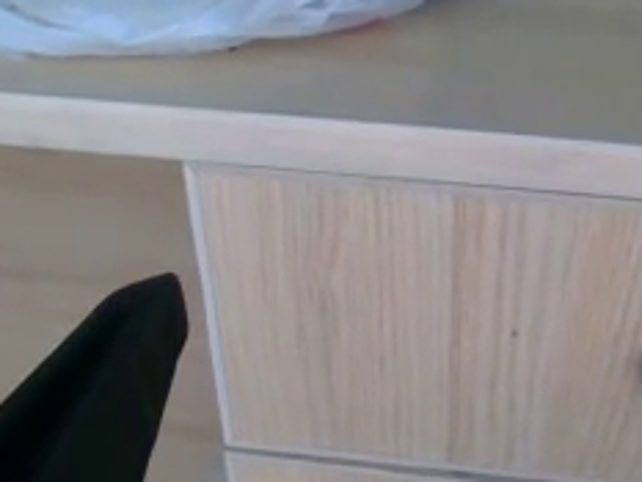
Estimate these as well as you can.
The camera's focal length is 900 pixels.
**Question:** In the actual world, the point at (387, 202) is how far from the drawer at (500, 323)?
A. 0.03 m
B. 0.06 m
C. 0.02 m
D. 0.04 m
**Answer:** B

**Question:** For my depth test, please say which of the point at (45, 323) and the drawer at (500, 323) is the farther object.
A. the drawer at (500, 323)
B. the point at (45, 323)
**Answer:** B

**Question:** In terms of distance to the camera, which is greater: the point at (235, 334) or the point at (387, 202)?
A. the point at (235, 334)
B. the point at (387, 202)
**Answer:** A

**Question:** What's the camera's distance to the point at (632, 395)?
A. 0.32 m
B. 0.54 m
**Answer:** A

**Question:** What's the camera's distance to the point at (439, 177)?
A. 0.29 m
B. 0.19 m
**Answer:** A

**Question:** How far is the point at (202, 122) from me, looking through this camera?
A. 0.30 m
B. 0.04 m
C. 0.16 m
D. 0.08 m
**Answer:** A

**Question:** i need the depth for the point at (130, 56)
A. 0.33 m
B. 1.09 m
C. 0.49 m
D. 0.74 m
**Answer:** A

